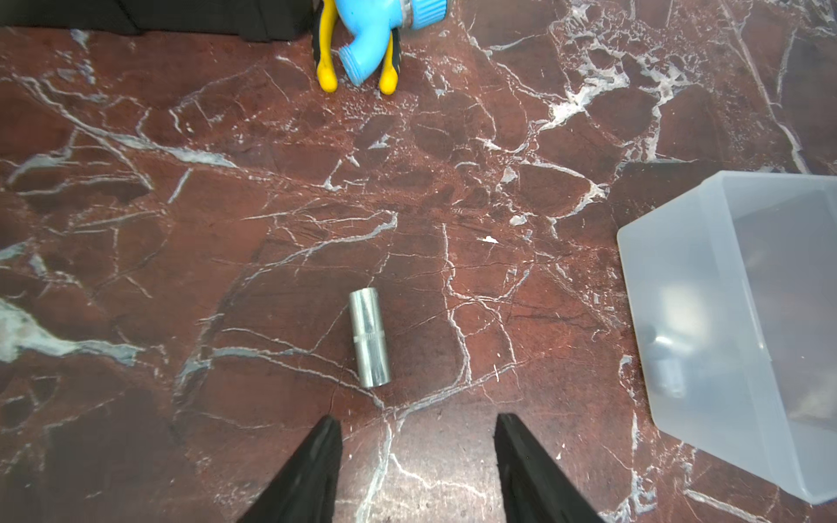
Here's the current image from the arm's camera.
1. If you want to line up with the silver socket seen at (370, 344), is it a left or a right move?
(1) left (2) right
(1)
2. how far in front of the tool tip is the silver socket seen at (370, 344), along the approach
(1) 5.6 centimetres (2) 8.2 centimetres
(1)
